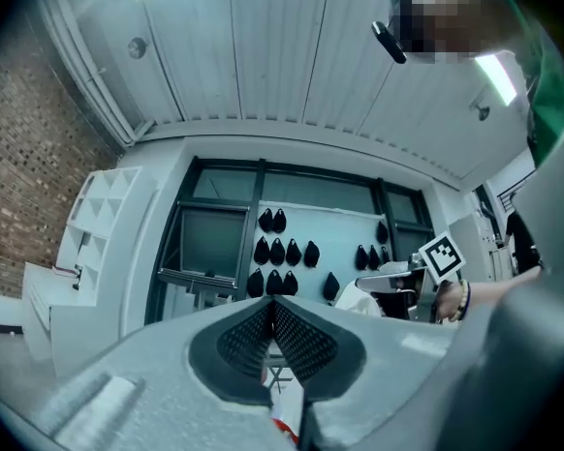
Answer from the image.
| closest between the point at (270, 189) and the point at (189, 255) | the point at (189, 255) |
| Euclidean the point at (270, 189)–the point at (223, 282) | 1.24m |
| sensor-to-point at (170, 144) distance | 1.46m |
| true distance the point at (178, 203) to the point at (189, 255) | 0.61m |
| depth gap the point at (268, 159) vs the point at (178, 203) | 0.34m |
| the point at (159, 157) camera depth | 1.37m |
